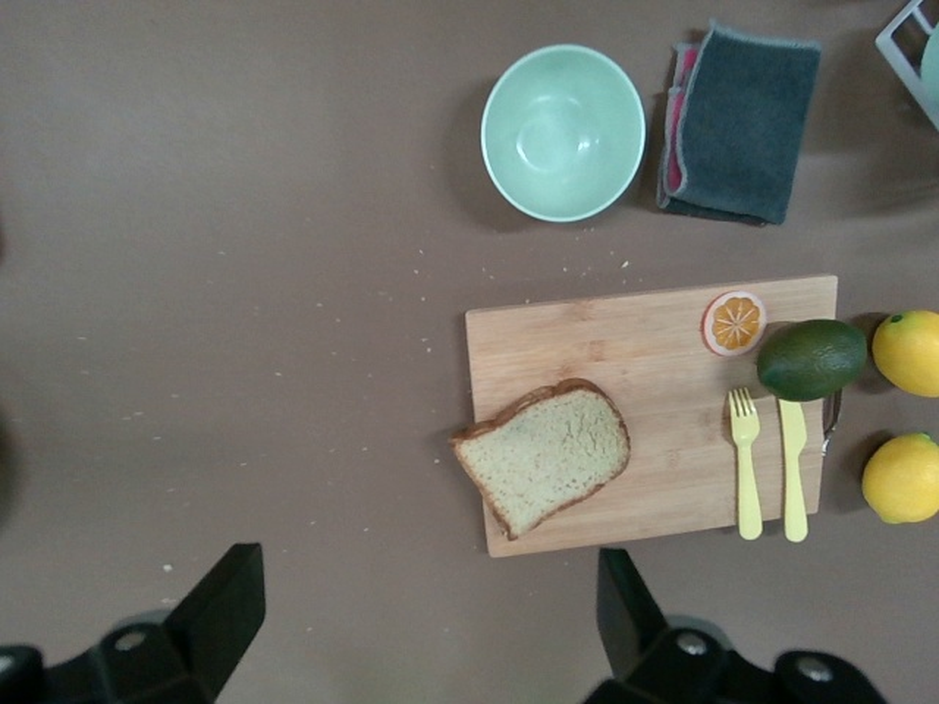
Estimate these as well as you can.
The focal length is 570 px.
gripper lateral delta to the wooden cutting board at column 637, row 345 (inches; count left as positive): -6.2
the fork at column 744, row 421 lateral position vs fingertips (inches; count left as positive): -10.2
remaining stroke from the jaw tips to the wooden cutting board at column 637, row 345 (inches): 13.2
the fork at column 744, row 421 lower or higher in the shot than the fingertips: higher
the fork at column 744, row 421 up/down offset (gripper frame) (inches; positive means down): 1.6
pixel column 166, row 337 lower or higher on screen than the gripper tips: higher
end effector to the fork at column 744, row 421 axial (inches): 13.5
